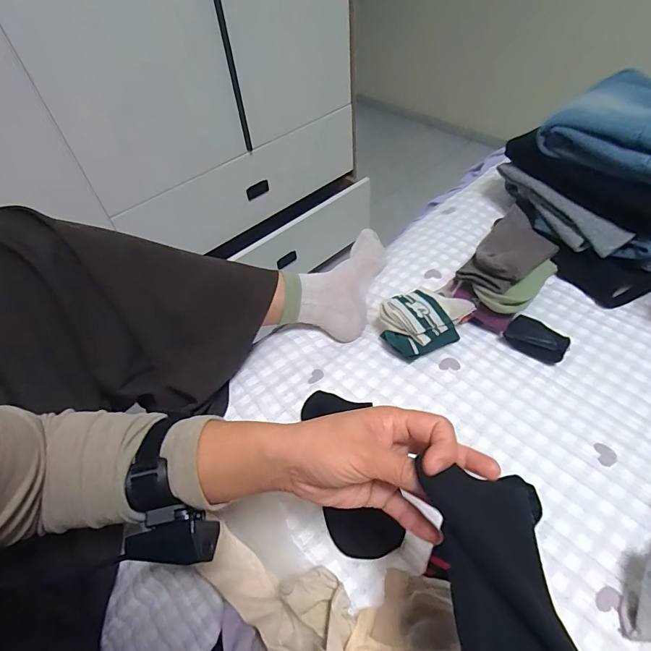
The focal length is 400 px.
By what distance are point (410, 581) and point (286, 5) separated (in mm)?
1002

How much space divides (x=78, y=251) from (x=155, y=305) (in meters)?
0.096

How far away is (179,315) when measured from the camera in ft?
1.608

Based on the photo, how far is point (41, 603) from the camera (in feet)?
1.143

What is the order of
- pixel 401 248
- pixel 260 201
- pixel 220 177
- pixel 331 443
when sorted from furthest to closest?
pixel 260 201 > pixel 220 177 > pixel 401 248 > pixel 331 443

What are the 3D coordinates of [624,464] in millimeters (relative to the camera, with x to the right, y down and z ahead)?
(324, 150, 437)

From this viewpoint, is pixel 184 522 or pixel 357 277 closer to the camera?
pixel 184 522

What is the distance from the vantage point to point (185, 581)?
407 mm

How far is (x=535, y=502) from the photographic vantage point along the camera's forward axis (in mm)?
405

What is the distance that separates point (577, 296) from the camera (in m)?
0.604

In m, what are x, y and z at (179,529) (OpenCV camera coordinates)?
(-0.110, 0.154, 0.304)

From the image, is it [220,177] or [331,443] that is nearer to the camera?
[331,443]

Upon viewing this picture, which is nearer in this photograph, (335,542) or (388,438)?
(388,438)

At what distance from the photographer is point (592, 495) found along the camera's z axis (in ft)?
1.373

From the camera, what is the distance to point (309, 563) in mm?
395

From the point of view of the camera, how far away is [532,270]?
54.6 centimetres

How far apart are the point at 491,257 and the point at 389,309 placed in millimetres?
149

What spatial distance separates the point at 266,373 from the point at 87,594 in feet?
0.981

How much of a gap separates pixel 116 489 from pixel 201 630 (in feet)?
0.603

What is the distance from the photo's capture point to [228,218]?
44.70 inches

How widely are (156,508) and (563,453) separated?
16.49 inches

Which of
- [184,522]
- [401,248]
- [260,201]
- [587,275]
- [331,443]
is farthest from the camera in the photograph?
[260,201]

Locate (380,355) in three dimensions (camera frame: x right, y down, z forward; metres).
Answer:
(0.076, 0.041, 0.558)
